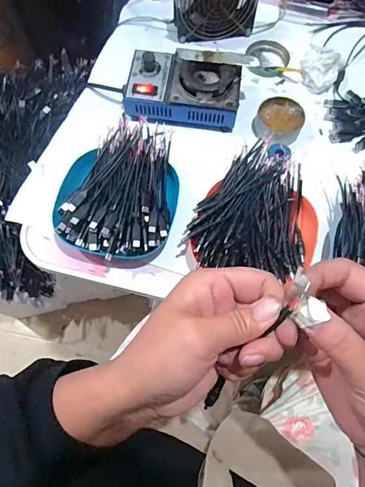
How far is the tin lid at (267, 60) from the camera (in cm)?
58.2
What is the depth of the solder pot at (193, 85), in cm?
50.8
